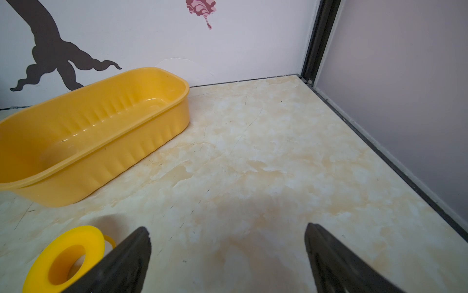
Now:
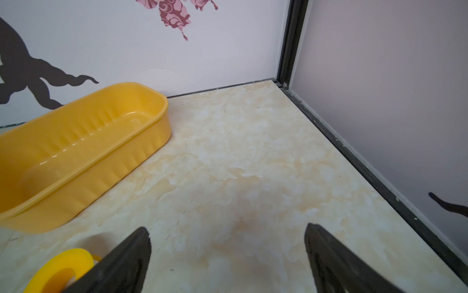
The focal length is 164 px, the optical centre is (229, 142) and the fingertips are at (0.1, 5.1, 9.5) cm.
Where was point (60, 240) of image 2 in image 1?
[74, 216]
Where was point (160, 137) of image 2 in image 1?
[178, 123]
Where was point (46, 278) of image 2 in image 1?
[56, 253]
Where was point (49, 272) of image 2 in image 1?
[59, 247]
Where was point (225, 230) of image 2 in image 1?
[244, 225]
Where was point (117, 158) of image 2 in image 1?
[134, 140]
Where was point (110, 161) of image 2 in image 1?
[127, 142]
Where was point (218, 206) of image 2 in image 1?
[236, 199]
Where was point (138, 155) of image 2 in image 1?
[155, 139]
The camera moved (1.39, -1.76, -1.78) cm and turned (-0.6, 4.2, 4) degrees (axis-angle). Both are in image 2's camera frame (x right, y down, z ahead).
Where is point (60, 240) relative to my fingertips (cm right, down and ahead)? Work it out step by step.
Match in image 1: (74, 216)
Lens distortion: small
Corrected for the turn = (74, 216) rotated by (0.6, -4.2, -4) degrees = (57, 231)
Disparity in y = 231 - 240 = -9 px, too small to triangulate
Depth ≈ 20.1 cm
Right of the camera ≈ -20.7 cm
Down from the camera ≈ 11.2 cm
From the fingertips = (right, down, depth) - fingertips = (-20.7, 11.2, 20.1) - (0.1, 5.1, 9.5) = (-20.8, 6.1, 10.6) cm
Would the fingertips close on that exact spot? no
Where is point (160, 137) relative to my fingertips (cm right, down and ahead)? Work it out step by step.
Match in image 1: (178, 123)
Lens distortion: small, but non-square pixels can throw off triangulation
Depth ≈ 27.9 cm
Right of the camera = (x - centre x) × depth / focal length = (160 - 229) × 27.9 / 164 = -11.7 cm
Down from the camera = (y - centre y) × depth / focal length = (137 - 142) × 27.9 / 164 = -0.9 cm
From the fingertips = (right, down, depth) - fingertips = (-11.7, -0.9, 27.9) - (0.1, 5.1, 9.5) = (-11.8, -6.0, 18.4) cm
Would the fingertips close on that exact spot? no
